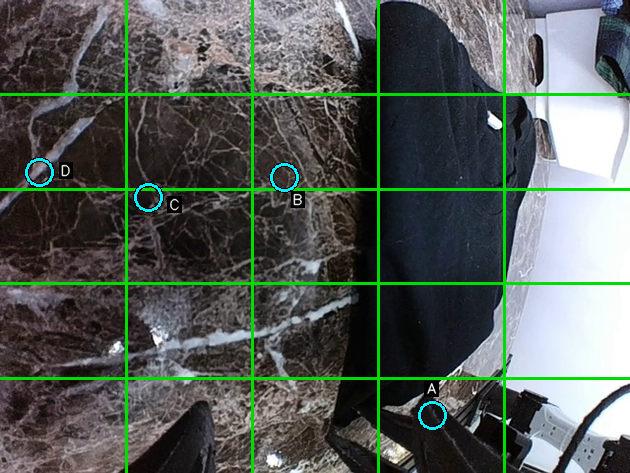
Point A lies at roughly 7.6 cm from the camera.
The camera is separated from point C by 9.5 cm.
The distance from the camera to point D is 7.1 cm.
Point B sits 13.0 cm from the camera.
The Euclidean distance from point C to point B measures 5.4 cm.
